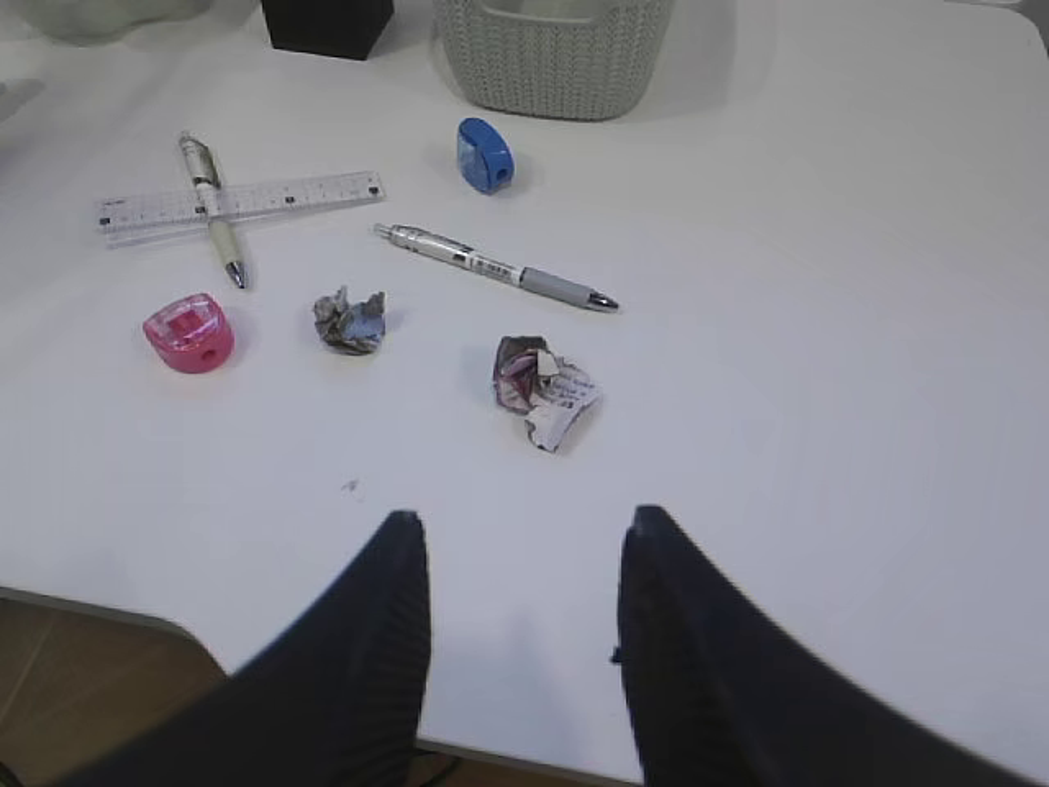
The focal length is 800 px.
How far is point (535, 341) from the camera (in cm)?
39.0
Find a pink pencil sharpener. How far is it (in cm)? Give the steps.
Location: (190, 335)
Edges: (173, 302), (207, 370)
Size in the image = √((207 − 173)² + (370 − 302)²) = 76 px
True size ≈ 4.0 cm
Distance from the camera = focal length × true size / size in the image = 800 × 4.0 / 76 = 42.1 cm
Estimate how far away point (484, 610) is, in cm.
33.7
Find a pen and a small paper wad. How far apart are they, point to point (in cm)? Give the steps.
Pen: at (413, 238), depth ≈ 45.9 cm
Small paper wad: at (541, 386), depth ≈ 38.8 cm
Difference in the image plane ≈ 10.9 cm
Depth difference = 45.9 − 38.8 = 7.1 cm
Straight-line distance = √(difference in the image plane² + depth difference²) = √(10.9² + 7.1²) = 13.0 cm
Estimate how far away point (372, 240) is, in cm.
47.0
